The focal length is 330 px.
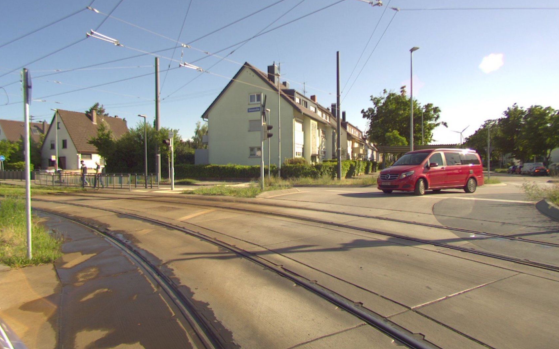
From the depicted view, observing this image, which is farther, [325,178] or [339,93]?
[339,93]

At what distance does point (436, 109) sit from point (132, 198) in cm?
4198

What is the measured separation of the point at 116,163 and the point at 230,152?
12.9 m

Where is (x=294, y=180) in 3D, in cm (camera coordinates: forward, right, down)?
(2737, 118, 45)

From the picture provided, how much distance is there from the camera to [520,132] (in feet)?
232

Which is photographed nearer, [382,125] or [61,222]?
[61,222]

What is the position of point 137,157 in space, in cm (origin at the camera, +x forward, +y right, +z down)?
(3558, -1563, -182)

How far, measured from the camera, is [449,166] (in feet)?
47.1

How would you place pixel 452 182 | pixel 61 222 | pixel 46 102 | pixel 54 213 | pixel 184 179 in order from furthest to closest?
1. pixel 184 179
2. pixel 46 102
3. pixel 452 182
4. pixel 54 213
5. pixel 61 222

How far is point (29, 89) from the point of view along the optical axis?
491 centimetres

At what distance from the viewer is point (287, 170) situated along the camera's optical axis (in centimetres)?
2733

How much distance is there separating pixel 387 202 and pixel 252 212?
15.3ft

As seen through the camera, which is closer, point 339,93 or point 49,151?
point 339,93

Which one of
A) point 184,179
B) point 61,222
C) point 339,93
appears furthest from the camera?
point 184,179

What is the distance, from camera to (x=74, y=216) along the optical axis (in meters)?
9.32

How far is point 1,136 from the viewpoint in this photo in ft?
185

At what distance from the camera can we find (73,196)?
16127 mm

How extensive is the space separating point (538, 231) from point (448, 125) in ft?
149

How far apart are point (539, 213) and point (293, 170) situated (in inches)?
779

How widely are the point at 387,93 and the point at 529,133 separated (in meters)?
30.0

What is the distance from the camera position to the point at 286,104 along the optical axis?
33.0m

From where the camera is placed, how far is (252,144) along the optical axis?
1360 inches

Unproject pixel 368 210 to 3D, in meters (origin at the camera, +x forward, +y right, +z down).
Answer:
(9.84, 2.58, 1.01)
